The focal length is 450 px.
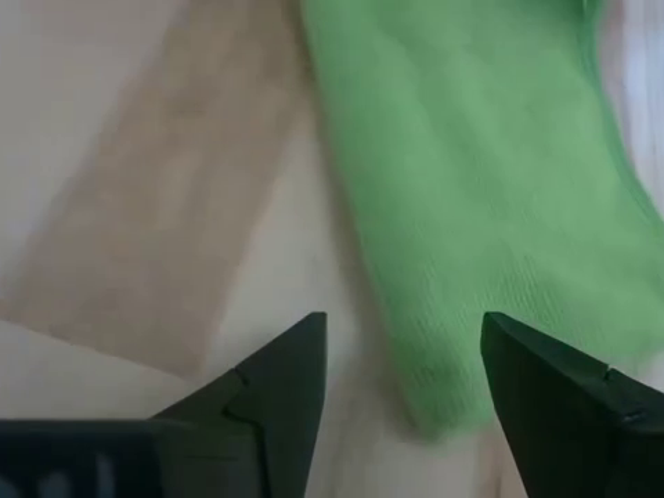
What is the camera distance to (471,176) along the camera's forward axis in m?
0.162

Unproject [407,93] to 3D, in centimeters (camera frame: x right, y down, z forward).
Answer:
(2.8, -5.7, 16.2)

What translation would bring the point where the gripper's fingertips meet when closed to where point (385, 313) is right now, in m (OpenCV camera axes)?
(-0.002, 0.000, 0.026)

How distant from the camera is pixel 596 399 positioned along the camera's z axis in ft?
0.202

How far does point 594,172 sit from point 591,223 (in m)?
0.026

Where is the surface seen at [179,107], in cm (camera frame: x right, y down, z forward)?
(-4.3, -4.0, 13.0)

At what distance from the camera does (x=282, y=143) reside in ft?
0.456

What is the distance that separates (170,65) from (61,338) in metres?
0.080

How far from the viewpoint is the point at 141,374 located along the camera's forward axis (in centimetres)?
10.6

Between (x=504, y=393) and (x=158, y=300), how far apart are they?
3.24 inches

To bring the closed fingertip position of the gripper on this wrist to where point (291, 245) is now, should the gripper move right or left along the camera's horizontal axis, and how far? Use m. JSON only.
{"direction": "left", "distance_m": 0.029}

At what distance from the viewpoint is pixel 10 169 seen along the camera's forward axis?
109 mm

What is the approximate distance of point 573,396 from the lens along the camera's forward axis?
2.59 inches

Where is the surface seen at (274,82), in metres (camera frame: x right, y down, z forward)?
(-0.018, -0.053, 0.145)

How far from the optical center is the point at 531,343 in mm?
83

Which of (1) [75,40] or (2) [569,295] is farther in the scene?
(2) [569,295]

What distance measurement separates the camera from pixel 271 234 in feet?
0.420

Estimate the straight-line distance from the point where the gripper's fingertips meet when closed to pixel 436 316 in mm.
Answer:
32

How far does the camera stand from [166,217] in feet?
0.390

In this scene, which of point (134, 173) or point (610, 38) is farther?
point (610, 38)

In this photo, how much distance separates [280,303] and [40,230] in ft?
0.192

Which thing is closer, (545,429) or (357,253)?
(545,429)

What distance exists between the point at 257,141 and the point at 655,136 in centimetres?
22.7

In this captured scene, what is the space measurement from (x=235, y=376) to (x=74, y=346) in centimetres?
5.3

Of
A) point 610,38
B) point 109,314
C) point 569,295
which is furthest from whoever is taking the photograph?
point 610,38

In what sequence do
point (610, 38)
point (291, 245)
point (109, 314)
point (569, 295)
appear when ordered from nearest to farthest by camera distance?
point (109, 314)
point (291, 245)
point (569, 295)
point (610, 38)

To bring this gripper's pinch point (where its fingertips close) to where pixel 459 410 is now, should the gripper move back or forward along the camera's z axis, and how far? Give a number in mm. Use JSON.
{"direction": "forward", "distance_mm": 22}
